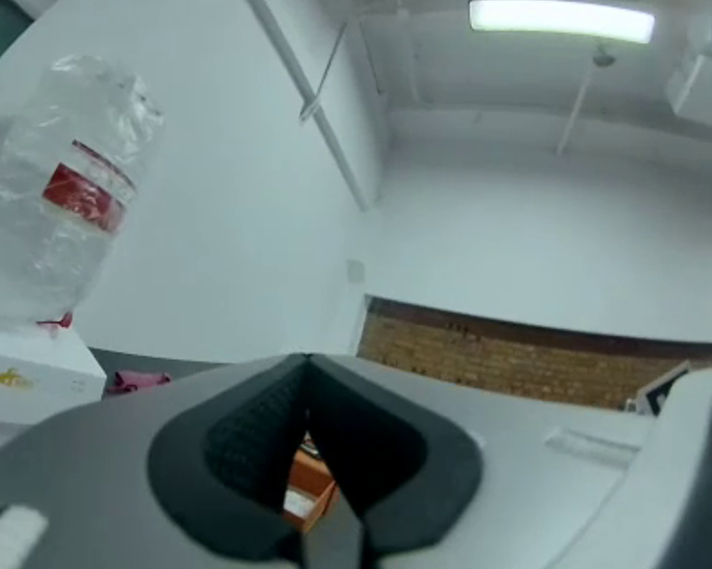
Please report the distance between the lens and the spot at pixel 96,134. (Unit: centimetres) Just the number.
23

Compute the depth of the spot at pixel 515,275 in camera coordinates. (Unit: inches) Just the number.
76

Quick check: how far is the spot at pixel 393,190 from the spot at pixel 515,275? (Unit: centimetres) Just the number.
119

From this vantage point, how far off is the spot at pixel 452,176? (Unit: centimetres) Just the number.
219

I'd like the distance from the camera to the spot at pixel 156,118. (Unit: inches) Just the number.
13

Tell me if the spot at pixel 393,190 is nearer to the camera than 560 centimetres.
yes

